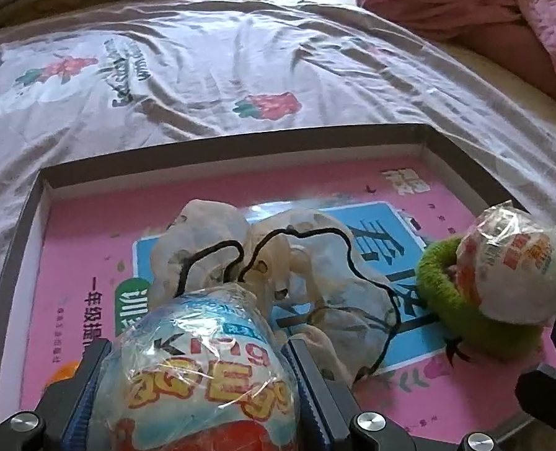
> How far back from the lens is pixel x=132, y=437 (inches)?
approx. 2.4 inches
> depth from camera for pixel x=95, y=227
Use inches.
approx. 8.6 inches
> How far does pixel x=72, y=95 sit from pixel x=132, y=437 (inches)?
approx. 15.8 inches
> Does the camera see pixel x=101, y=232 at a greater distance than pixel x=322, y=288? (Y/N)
Y
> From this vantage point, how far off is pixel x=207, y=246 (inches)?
approx. 5.3 inches
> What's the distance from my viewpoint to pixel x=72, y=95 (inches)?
approx. 14.1 inches
